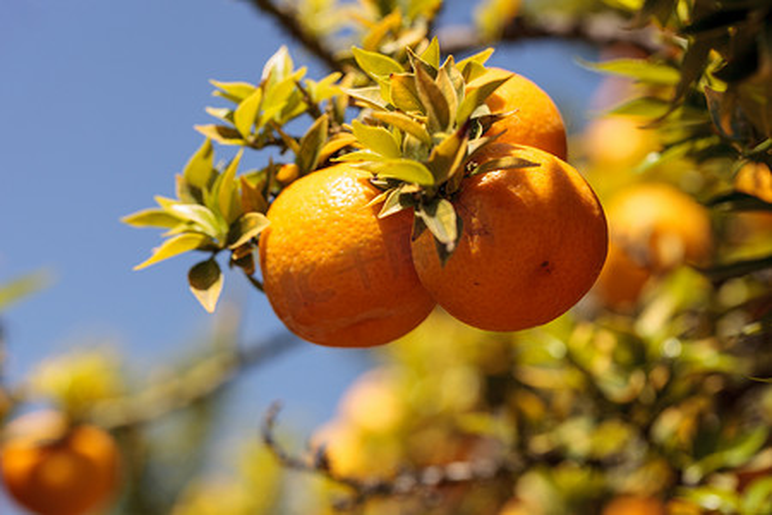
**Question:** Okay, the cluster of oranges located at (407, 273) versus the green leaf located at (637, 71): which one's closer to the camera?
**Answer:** The cluster of oranges.

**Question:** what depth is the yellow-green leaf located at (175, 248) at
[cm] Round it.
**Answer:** 37 cm.

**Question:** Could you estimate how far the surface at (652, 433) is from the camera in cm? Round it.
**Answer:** 52 cm.

